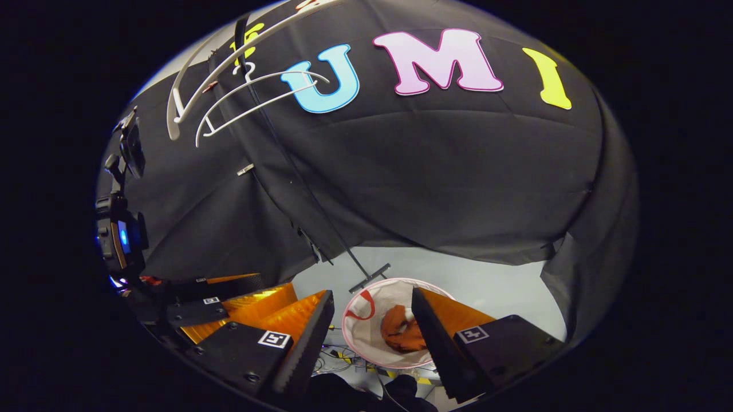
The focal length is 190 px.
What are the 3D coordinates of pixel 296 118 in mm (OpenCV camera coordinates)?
(-307, -453, 654)

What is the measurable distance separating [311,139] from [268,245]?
0.843 meters

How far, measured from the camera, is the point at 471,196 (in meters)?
0.693

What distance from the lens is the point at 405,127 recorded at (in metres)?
0.577

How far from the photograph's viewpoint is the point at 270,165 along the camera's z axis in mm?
812

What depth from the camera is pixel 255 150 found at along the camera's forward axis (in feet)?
2.394

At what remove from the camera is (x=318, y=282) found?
1.175 metres

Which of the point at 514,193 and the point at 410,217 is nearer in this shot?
the point at 514,193

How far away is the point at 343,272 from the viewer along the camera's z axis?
1.159 metres

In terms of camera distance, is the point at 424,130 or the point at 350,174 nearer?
the point at 424,130

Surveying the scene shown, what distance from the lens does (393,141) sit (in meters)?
0.634

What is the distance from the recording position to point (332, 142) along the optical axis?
2.334 feet

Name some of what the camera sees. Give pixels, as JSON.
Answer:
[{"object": "hanger", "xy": [252, 96]}, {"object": "garment", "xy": [402, 335]}]

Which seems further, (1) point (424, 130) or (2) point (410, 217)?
(2) point (410, 217)

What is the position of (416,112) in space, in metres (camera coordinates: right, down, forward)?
(0.165, -0.375, 0.519)

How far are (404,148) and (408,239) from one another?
70.7 cm

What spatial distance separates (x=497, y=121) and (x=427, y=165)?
13.55 inches

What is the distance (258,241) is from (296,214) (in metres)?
0.353
